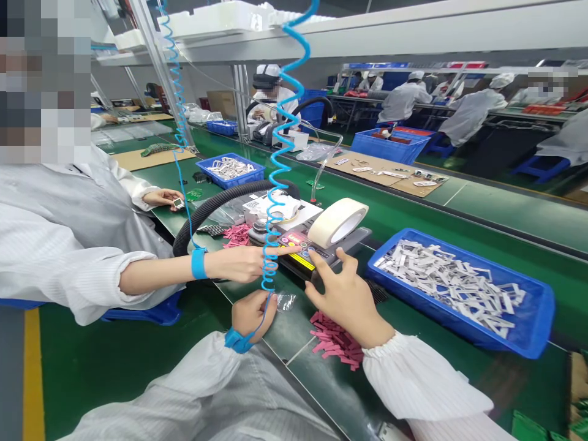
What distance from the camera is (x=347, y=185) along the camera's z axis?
2.541 feet

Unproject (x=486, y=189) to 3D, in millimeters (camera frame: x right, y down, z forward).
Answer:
(777, -167, 860)

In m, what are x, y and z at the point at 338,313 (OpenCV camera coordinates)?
(0.059, 0.168, 0.270)

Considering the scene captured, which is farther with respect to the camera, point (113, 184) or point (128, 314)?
point (128, 314)

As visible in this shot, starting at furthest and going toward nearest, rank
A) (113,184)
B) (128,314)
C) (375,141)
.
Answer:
(375,141) > (128,314) > (113,184)

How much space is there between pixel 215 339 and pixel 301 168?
99.9 cm

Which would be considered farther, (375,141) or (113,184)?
(375,141)

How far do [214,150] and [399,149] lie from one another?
1576 millimetres

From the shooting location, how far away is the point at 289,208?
0.412 m

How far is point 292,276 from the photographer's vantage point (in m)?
0.432

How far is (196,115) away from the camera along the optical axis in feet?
5.357

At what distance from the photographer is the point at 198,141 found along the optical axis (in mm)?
1301

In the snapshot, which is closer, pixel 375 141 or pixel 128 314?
pixel 128 314

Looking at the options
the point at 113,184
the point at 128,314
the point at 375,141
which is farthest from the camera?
the point at 375,141

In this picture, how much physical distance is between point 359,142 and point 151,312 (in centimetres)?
232.0

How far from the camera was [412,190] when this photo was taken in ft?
2.566

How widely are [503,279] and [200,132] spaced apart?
5.643 ft

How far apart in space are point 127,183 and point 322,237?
701mm

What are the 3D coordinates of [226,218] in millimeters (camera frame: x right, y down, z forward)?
(-200, -6, 548)

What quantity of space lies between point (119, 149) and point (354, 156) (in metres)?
1.439

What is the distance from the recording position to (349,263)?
0.959ft

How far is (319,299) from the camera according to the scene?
0.293 metres

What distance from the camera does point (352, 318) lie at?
10.32 inches
